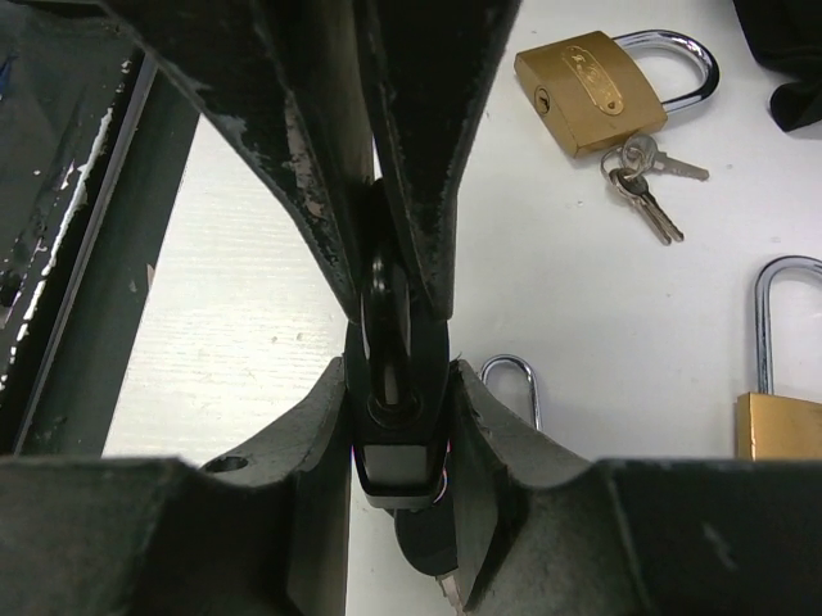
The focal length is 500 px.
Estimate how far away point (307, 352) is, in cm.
20.6
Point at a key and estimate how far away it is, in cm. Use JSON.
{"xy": [644, 157], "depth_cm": 23.8}
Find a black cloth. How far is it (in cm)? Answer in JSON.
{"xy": [784, 28], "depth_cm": 26.0}
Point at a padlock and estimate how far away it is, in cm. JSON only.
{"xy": [592, 95], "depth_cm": 24.1}
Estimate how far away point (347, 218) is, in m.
0.07
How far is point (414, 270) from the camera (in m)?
0.09
